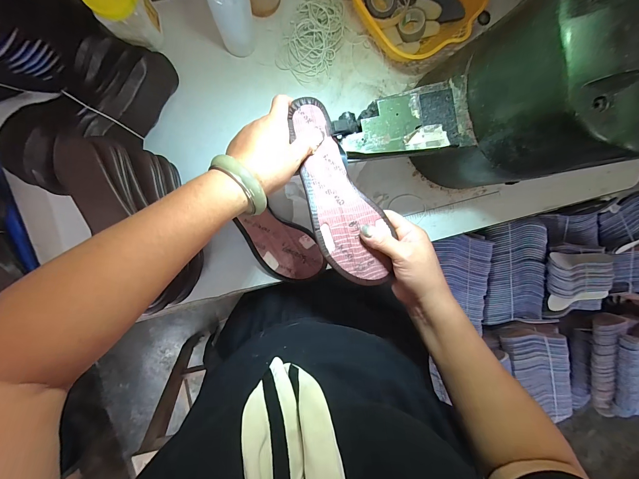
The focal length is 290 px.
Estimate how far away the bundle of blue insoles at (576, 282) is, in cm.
111.5
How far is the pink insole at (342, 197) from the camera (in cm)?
34.6
